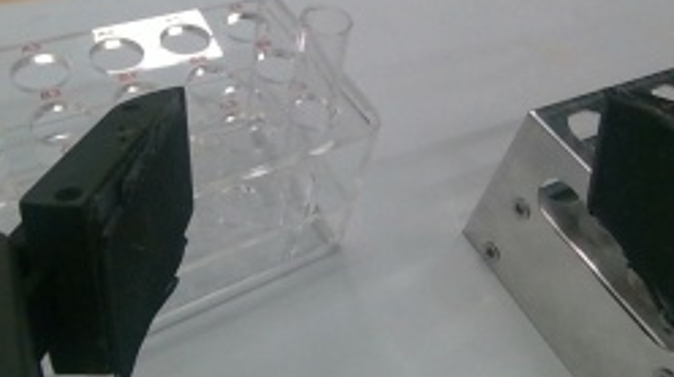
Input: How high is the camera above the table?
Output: It's 20.2cm up.
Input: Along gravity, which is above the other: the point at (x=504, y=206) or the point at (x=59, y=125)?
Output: The point at (x=59, y=125) is higher.
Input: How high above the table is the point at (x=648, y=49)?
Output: Its height is 0.0cm.
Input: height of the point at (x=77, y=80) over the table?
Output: It's 7.1cm up.
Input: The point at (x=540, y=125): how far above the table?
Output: It's 7.3cm up.
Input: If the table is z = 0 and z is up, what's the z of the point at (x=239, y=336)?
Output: Its height is 0.0cm.
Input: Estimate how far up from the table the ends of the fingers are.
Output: I'd estimate 12.0cm.
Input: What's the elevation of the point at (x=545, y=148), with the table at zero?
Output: Its height is 6.7cm.
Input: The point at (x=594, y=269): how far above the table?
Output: Its height is 4.4cm.
